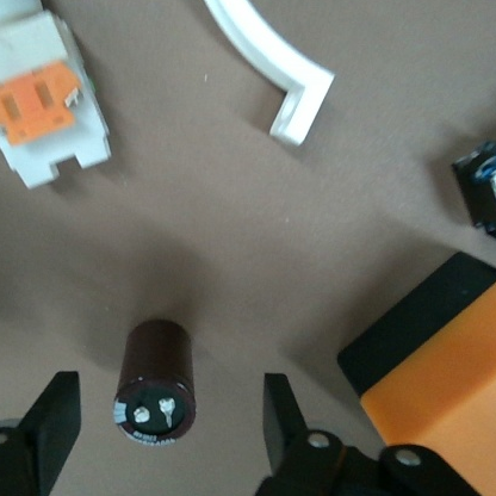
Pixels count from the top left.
Quick check: the capacitor seen at (154, 407) wider than 0.5 inches? (yes/no)
Answer: Yes
Where along the depth axis is the capacitor seen at (154, 407), counting from the camera? [inches] Digits only.
Answer: 6
The capacitor seen at (154, 407) — real length? [inches] Digits only.
Answer: 2
